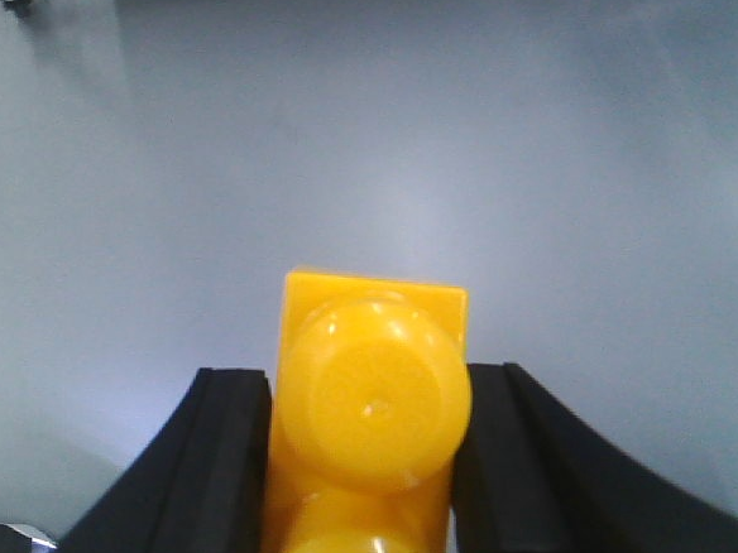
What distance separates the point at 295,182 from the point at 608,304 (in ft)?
2.165

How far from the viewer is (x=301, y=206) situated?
1.223 meters

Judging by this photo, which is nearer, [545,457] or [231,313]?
[545,457]

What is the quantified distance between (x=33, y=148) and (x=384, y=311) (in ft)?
4.144

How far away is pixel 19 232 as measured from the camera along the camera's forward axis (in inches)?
43.94

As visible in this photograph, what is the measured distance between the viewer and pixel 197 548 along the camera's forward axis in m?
0.084

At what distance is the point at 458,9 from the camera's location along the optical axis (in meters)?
1.485

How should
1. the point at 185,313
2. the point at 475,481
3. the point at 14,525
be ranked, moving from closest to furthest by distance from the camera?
the point at 475,481, the point at 14,525, the point at 185,313

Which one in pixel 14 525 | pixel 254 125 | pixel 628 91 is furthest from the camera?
pixel 628 91

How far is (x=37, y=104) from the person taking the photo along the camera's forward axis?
3.995 feet

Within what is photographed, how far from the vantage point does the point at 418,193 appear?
1277 mm

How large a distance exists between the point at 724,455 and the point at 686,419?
0.285 feet

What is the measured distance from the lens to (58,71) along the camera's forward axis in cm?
125.3

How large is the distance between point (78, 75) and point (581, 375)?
1147 mm

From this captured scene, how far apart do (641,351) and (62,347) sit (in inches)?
41.03

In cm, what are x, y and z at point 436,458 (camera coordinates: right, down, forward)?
(1.2, 3.2, 11.2)

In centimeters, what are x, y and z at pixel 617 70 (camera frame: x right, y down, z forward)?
(58.6, -48.9, 148.8)

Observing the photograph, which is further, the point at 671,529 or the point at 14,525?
the point at 14,525

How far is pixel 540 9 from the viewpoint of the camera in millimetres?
1526

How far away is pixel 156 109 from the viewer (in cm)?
125.4

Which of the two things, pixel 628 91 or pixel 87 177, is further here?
pixel 628 91

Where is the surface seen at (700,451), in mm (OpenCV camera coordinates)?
(598, 315, 1178)

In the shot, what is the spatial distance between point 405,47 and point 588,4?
0.507m
